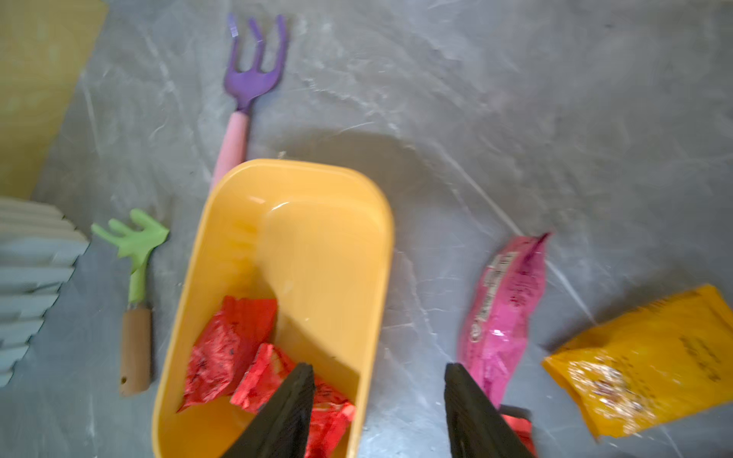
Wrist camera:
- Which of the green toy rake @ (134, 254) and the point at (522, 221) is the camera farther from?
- The green toy rake @ (134, 254) is farther.
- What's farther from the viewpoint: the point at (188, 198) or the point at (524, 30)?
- The point at (188, 198), it's more distant.
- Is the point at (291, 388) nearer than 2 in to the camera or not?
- No
